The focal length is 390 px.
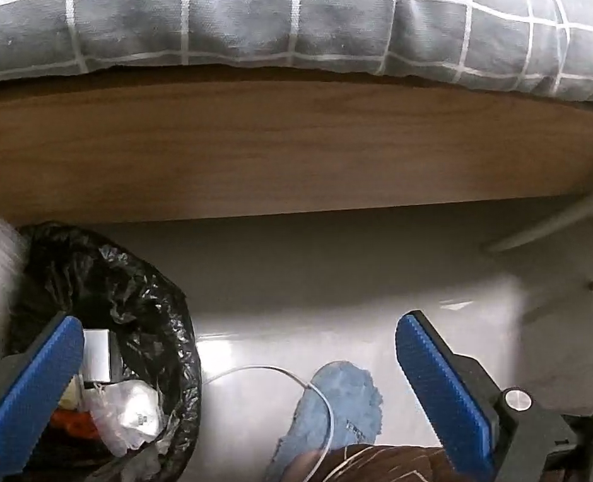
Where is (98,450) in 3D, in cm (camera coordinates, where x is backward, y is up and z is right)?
(-39.9, -27.6, -24.0)

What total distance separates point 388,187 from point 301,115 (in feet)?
0.451

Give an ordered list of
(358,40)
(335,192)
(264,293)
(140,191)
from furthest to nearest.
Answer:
1. (264,293)
2. (335,192)
3. (140,191)
4. (358,40)

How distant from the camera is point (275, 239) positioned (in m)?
0.619

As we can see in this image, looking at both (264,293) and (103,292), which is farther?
(264,293)

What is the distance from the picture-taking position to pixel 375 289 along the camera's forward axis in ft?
2.036

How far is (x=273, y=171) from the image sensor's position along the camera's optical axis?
0.286 metres

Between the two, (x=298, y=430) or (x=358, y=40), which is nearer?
(x=358, y=40)

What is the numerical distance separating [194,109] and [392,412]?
52.2cm

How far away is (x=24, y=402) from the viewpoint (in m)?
0.066

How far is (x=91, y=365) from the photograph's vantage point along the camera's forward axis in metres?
0.424

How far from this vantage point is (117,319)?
1.296 ft

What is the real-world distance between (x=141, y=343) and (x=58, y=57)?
0.264 m

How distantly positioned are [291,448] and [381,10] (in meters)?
0.505

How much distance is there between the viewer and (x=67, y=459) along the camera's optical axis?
0.340 metres

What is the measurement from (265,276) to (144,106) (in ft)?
1.376

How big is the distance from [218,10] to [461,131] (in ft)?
0.691

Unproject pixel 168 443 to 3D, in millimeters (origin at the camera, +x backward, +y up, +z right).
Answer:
(-269, -164, -96)

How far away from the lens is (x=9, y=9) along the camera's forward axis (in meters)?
0.107

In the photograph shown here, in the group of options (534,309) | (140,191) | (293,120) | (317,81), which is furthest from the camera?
(534,309)

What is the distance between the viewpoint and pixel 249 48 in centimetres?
15.7

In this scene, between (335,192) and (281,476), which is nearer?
(335,192)

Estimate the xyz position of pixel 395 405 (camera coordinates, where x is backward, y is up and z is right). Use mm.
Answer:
(-551, -253, 157)
